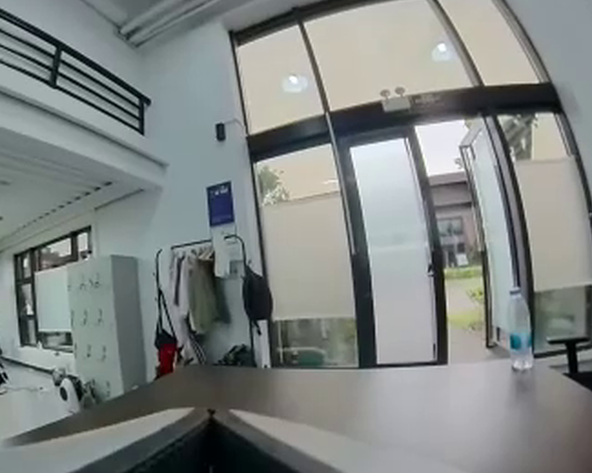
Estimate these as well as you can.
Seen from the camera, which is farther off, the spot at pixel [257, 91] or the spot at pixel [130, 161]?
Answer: The spot at pixel [257, 91]
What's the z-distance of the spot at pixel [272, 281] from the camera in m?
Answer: 2.88m
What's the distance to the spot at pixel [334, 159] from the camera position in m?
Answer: 2.84m
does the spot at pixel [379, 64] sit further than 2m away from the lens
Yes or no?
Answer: Yes
